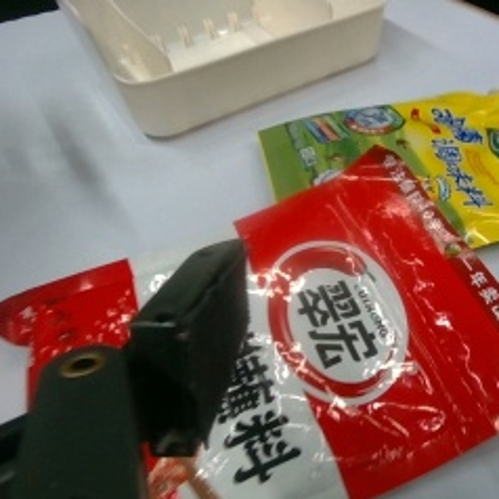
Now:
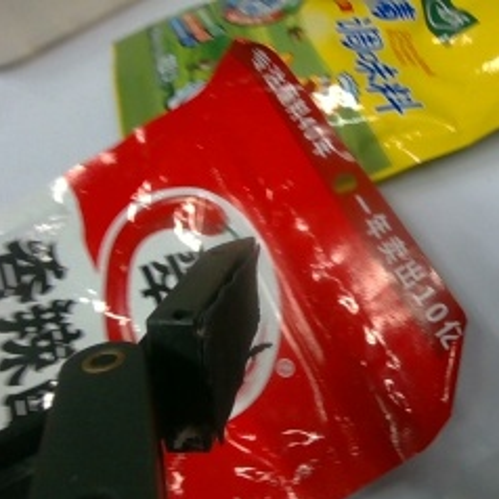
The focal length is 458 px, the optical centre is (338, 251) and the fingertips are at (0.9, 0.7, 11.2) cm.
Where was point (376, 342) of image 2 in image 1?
[471, 352]
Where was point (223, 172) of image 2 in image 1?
[361, 234]
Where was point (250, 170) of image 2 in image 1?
[382, 234]
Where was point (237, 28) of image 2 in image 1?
[358, 134]
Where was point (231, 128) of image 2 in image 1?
[367, 204]
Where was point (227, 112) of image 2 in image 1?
[364, 193]
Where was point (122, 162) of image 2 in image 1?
[282, 218]
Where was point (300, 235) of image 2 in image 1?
[420, 281]
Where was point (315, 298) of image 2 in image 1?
[431, 323]
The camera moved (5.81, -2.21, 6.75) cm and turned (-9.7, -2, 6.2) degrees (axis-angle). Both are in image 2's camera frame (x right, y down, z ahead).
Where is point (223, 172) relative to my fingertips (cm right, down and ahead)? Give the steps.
In image 1: (361, 234)
Lens distortion: small
With the camera's turn undone = (361, 234) rotated by (9.7, 2, -6.2) degrees = (371, 152)
Shift in x = 371 - 223 = 148 px
Pixels from centre = 371 - 338 = 33 px
Depth = (focal length * move right - pixels from centre * move ahead) / shift = (458 * 5.81 - 33 * 6.75) / 148 = (2660.98 - 222.75) / 148 = 2438.23 / 148 = 16.5 cm
Right of the camera = (x - centre x) * depth / focal length = (223 - 338) * 16.5 / 458 = -4.1 cm
Down from the camera = (y - centre y) * depth / focal length = (172 - 251) * 16.5 / 458 = -2.8 cm
Offset = (right, down, depth) - fingertips = (-4.1, -2.8, 16.5) - (0.9, 0.7, 11.2) = (-5.0, -3.5, 5.3) cm
Would the fingertips close on that exact spot? no
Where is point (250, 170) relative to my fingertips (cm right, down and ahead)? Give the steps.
In image 1: (382, 234)
Lens distortion: small
With the camera's turn undone = (382, 234) rotated by (9.7, 2, -6.2) degrees = (393, 149)
Shift in x = 393 - 250 = 143 px
Pixels from centre = 393 - 338 = 55 px
Depth = (focal length * move right - pixels from centre * move ahead) / shift = (458 * 5.81 - 55 * 6.75) / 143 = (2660.98 - 371.25) / 143 = 2289.73 / 143 = 16.0 cm
Right of the camera = (x - centre x) * depth / focal length = (250 - 338) * 16.0 / 458 = -3.1 cm
Down from the camera = (y - centre y) * depth / focal length = (170 - 251) * 16.0 / 458 = -2.8 cm
Offset = (right, down, depth) - fingertips = (-3.1, -2.8, 16.0) - (0.9, 0.7, 11.2) = (-4.0, -3.5, 4.8) cm
Would the fingertips close on that exact spot? no
